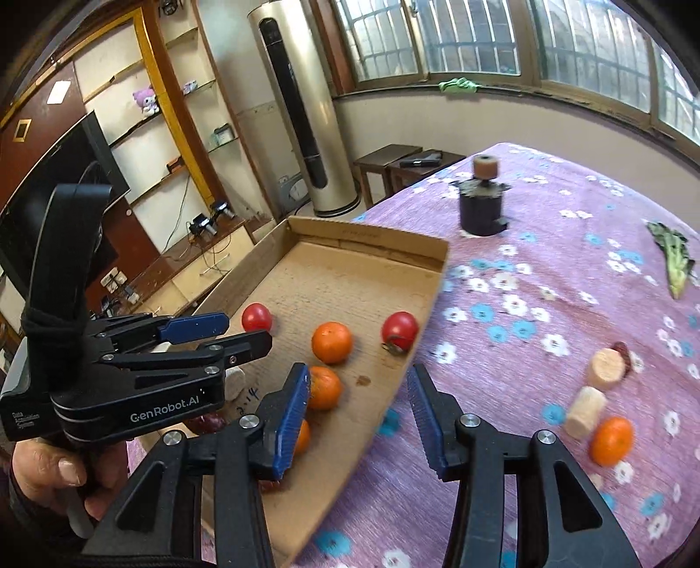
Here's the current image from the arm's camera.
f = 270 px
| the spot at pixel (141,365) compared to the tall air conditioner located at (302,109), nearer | spot at pixel (141,365) |
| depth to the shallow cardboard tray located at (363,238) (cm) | 28.6 |
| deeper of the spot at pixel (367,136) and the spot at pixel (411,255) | spot at pixel (367,136) |
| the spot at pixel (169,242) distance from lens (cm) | 162.6 |
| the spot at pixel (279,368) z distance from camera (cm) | 22.2 |
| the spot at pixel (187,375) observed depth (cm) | 9.6 |
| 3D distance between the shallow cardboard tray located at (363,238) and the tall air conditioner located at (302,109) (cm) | 163.5 |
